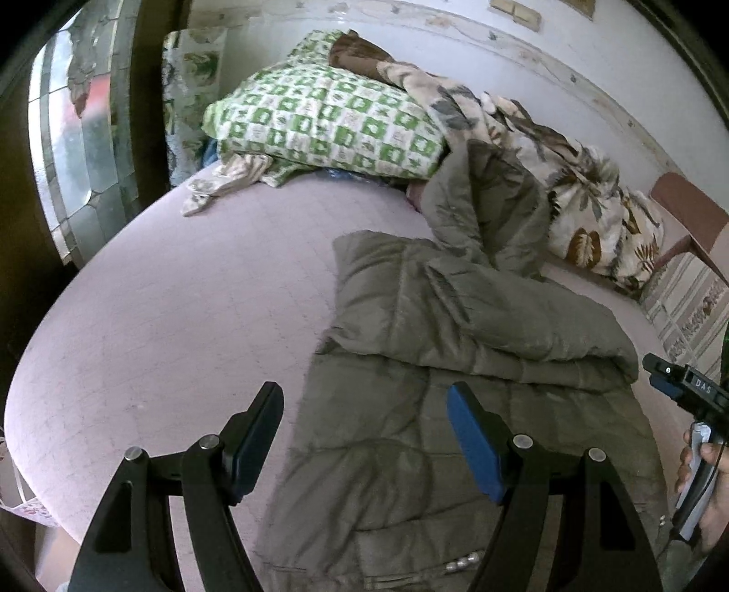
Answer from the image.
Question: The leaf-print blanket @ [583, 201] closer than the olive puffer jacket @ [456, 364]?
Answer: no

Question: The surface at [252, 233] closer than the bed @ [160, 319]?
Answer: no

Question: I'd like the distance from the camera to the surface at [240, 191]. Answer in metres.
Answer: 0.485 m

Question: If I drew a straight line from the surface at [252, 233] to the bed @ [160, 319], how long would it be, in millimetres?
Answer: 203 mm

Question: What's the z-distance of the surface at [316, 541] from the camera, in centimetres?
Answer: 13.5 cm

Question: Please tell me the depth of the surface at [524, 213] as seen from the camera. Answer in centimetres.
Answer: 46.3 cm

